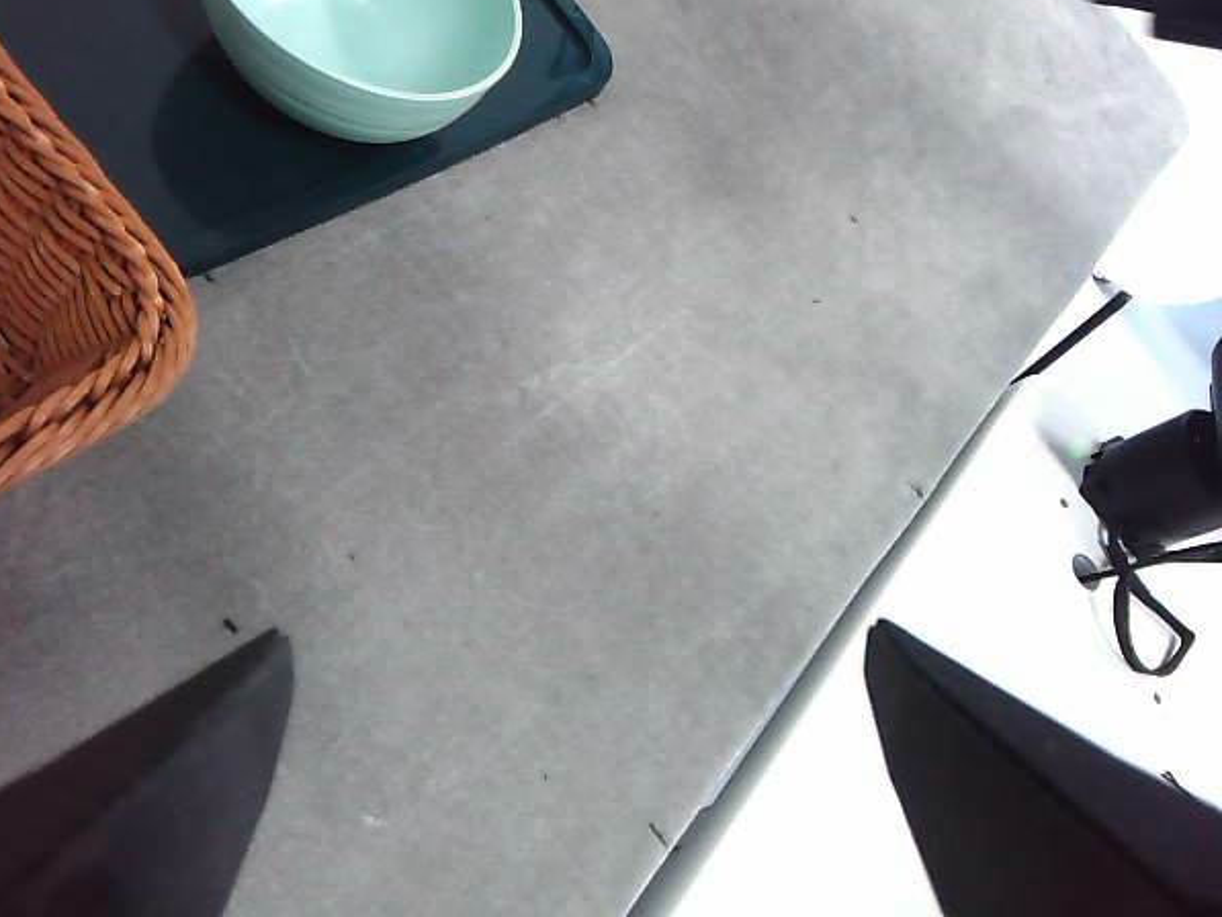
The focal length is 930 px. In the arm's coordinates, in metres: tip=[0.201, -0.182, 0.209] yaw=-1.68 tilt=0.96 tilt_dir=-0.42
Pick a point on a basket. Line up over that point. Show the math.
Basket: pixel (50, 301)
Going straight down, the gripper lands at: (323, 833)
Offset right in the image ≈ -0.104 m
Offset up in the image ≈ 0.129 m
Image right, in the arm's axes = (cos(yaw), sin(yaw)) = (cos(-1.68), sin(-1.68)) = (-0.109, -0.994)
Image up, in the arm's axes = (-sin(yaw), cos(yaw)) = (0.994, -0.109)
Move = offset right × image right + offset up × image up = -0.104 × (-0.109, -0.994) + 0.129 × (0.994, -0.109) = (0.140, 0.089) m
New position = tip + move = (0.201, -0.182) + (0.140, 0.089) = (0.341, -0.093) m
Length of the move = √(0.140² + 0.089²) = 0.166 m
Lined up already (within 0.02 m)? 0.166 ≥ 0.02, so no
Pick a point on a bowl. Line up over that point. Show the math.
Bowl: pixel (373, 37)
Going straight down, the gripper lands at: (323, 833)
Offset right in the image ≈ -0.028 m (measured parallel to the ground, though from here the point appears right of the landing spot)
Offset up in the image ≈ 0.307 m
Image right, in the arm's axes = (cos(yaw), sin(yaw)) = (cos(-1.68), sin(-1.68)) = (-0.109, -0.994)
Image up, in the arm's axes = (-sin(yaw), cos(yaw)) = (0.994, -0.109)
Move = offset right × image right + offset up × image up = -0.028 × (-0.109, -0.994) + 0.307 × (0.994, -0.109) = (0.308, -0.006) m
New position = tip + move = (0.201, -0.182) + (0.308, -0.006) = (0.509, -0.188) m
Length of the move = √(0.308² + (-0.006)²) = 0.308 m
Lined up already (within 0.02 m)? 0.308 ≥ 0.02, so no
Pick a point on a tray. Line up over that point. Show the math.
Tray: pixel (220, 170)
Going straight down, the gripper lands at: (323, 833)
Offset right in the image ≈ -0.072 m
Offset up in the image ≈ 0.217 m
Image right, in the arm's axes = (cos(yaw), sin(yaw)) = (cos(-1.68), sin(-1.68)) = (-0.109, -0.994)
Image up, in the arm's axes = (-sin(yaw), cos(yaw)) = (0.994, -0.109)
Move = offset right × image right + offset up × image up = -0.072 × (-0.109, -0.994) + 0.217 × (0.994, -0.109) = (0.224, 0.048) m
New position = tip + move = (0.201, -0.182) + (0.224, 0.048) = (0.425, -0.134) m
Length of the move = √(0.224² + 0.048²) = 0.229 m
Lined up already (within 0.02 m)? 0.229 ≥ 0.02, so no
